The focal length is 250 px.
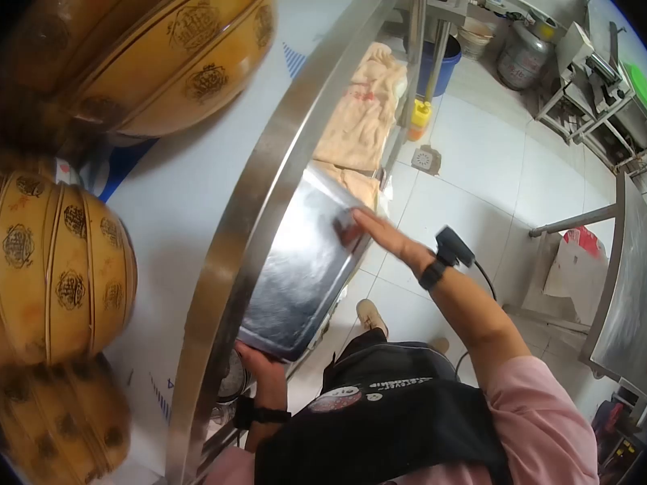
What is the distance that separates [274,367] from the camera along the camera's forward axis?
0.386 metres

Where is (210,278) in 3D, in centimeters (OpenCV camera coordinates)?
(-9.1, 2.8, 18.4)

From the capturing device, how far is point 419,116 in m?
0.997

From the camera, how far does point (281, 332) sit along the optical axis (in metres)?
0.440

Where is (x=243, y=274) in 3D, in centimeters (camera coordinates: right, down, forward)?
(-6.5, 2.6, 19.5)

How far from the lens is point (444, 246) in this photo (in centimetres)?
34.1

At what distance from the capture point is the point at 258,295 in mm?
420

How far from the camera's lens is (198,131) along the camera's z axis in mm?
197

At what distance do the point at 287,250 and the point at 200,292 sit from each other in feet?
0.824

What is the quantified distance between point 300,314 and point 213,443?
0.326 meters

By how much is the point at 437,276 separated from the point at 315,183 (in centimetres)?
27.3

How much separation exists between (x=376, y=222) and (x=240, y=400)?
412 mm

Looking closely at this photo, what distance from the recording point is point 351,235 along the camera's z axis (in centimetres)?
48.5

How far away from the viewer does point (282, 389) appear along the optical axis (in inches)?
14.54

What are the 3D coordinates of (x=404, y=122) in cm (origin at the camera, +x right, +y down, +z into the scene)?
(37.1, -55.1, 100.4)

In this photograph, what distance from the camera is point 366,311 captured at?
1.154 metres

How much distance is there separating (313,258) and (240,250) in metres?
0.276
